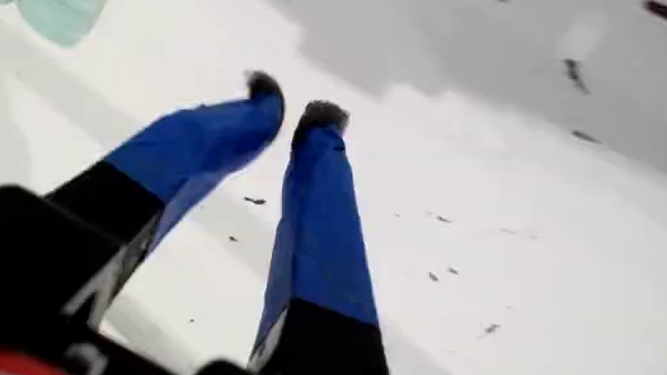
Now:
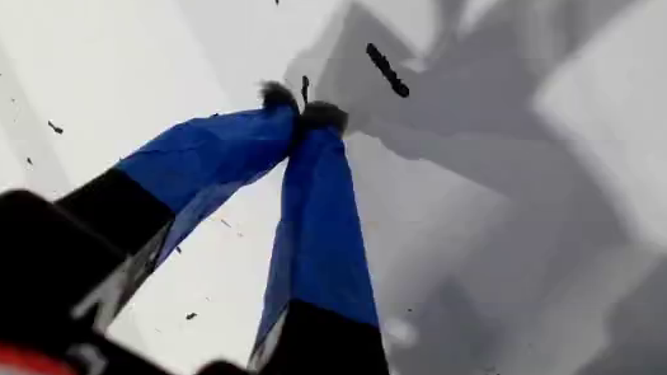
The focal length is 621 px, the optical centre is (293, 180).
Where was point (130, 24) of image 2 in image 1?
[329, 80]
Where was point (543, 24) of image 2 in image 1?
out of view
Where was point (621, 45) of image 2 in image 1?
out of view
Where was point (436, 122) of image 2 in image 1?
out of view
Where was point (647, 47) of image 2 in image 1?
out of view
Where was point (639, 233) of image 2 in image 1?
out of view
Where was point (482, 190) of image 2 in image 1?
out of view
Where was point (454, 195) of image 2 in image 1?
out of view
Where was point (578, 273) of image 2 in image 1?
out of view
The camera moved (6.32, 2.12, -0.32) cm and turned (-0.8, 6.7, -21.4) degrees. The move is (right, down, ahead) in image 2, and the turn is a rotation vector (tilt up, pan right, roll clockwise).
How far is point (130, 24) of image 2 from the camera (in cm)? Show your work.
Match in image 1: (329, 80)
Lens distortion: small
Without the rotation = (329, 80) rotated by (0.8, -6.7, 21.4) degrees = (294, 78)
Parallax in x = 294 - 130 = 164 px
Pixels from centre = 294 - 293 = 1 px
Depth = (focal length * move right - pixels from centre * move ahead) / parallax = (621 * 6.32 - 1 * (-0.32)) / 164 = (3924.72 - (-0.32)) / 164 = 3925.04 / 164 = 23.9 cm
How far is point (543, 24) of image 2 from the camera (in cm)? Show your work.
Match in image 1: out of view, so can't triangulate
Depth ~ 14.3 cm
